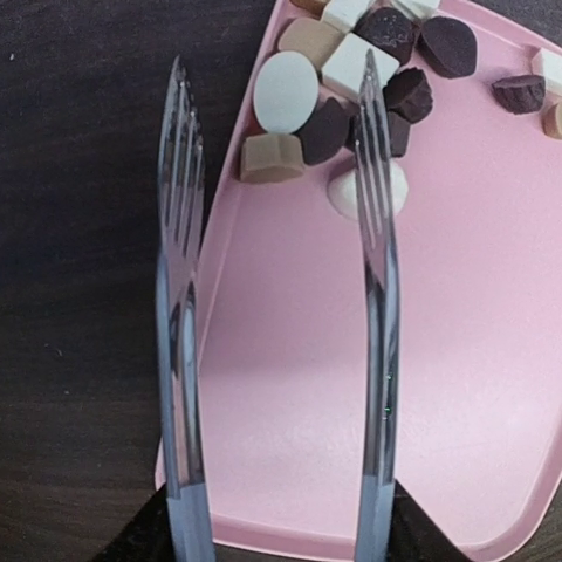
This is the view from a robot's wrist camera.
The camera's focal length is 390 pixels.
Which edge of the photo, left or right, is the pink tray at (513,219) farther from?
left
Imagine wiping the image blank with a sideways stroke beginning at the right border. Does the pink tray at (513,219) vanish ahead of the centre point?
yes
